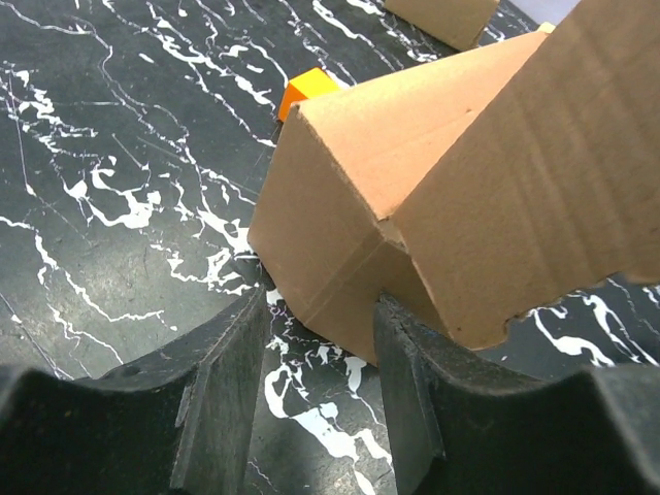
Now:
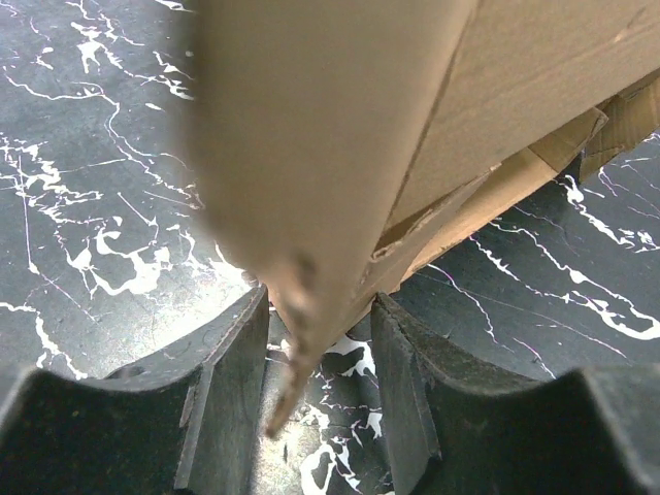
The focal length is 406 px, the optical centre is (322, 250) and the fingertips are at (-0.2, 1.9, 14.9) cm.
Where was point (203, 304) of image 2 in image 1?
[190, 245]
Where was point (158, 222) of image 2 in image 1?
[150, 168]
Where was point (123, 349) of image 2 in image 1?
[118, 272]
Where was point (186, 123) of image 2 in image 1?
[177, 81]
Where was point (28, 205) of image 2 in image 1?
[22, 130]
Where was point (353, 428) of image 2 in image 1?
[306, 355]
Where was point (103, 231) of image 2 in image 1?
[98, 167]
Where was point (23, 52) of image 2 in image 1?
out of view
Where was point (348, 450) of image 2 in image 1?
[301, 370]
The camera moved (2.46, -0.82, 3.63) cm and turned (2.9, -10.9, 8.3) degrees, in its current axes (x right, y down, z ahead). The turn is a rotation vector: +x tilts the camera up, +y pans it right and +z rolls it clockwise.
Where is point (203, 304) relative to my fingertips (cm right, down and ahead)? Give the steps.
Match in image 1: (190, 245)
Lens distortion: small
With the camera's turn undone = (190, 245) rotated by (-2.9, 10.9, -8.3) degrees = (273, 278)
Disparity in x = 273 - 203 = 70 px
Pixels from centre = 273 - 322 = -49 px
Depth = (focal length * move right - pixels from centre * move ahead) / disparity = (406 * 2.46 - (-49) * 3.63) / 70 = (998.76 - (-177.87)) / 70 = 1176.63 / 70 = 16.8 cm
Right of the camera = (x - centre x) * depth / focal length = (203 - 322) * 16.8 / 406 = -4.9 cm
Down from the camera = (y - centre y) * depth / focal length = (304 - 250) * 16.8 / 406 = 2.2 cm
From the fingertips = (right, down, depth) - fingertips = (-4.9, 2.2, 16.8) - (-0.2, 1.9, 14.9) = (-4.7, 0.3, 1.9) cm
Would the fingertips close on that exact spot? maybe
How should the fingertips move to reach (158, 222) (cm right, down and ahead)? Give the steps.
Match in image 1: (150, 168)
Lens distortion: small
With the camera's turn undone = (150, 168) rotated by (-2.9, 10.9, -8.3) degrees = (228, 212)
Disparity in x = 228 - 158 = 70 px
Pixels from centre = 228 - 322 = -94 px
Depth = (focal length * move right - pixels from centre * move ahead) / disparity = (406 * 2.46 - (-94) * 3.63) / 70 = (998.76 - (-341.22)) / 70 = 1339.98 / 70 = 19.1 cm
Right of the camera = (x - centre x) * depth / focal length = (158 - 322) * 19.1 / 406 = -7.7 cm
Down from the camera = (y - centre y) * depth / focal length = (222 - 250) * 19.1 / 406 = -1.3 cm
From the fingertips = (right, down, depth) - fingertips = (-7.7, -1.3, 19.1) - (-0.2, 1.9, 14.9) = (-7.5, -3.2, 4.2) cm
Would the fingertips close on that exact spot? no
